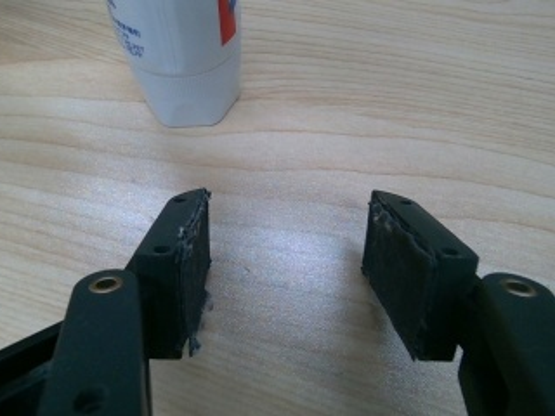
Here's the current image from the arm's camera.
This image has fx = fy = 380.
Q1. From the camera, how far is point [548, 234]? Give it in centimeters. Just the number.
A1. 12.1

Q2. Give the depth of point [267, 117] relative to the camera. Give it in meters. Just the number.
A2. 0.138

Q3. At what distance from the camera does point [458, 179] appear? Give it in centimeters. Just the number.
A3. 12.9

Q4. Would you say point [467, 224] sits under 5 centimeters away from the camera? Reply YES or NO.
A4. NO

